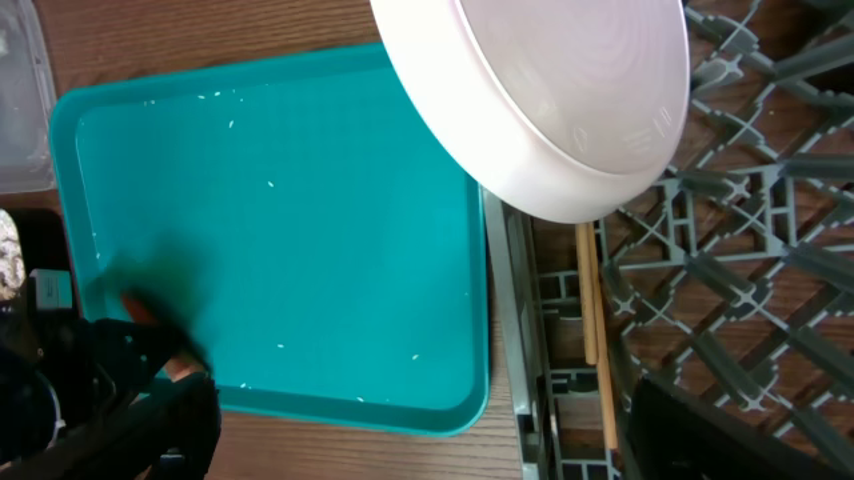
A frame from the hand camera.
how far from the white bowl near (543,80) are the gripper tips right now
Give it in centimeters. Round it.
Approximately 11 cm.
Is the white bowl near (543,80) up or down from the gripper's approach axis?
Move the gripper up.
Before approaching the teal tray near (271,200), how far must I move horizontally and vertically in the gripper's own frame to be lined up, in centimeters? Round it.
Go 13 cm to the left and 5 cm down.
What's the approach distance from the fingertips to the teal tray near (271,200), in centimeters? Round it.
Estimated 27 cm.
